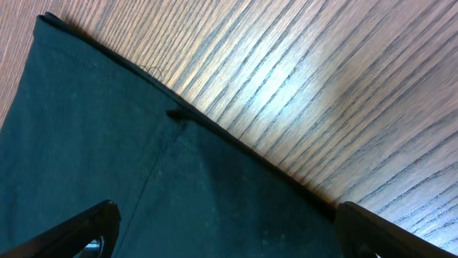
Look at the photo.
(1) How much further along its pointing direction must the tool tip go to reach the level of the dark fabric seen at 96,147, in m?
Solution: 0.103
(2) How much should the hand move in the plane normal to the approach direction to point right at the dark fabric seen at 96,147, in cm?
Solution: left by 11.4 / down by 2.7
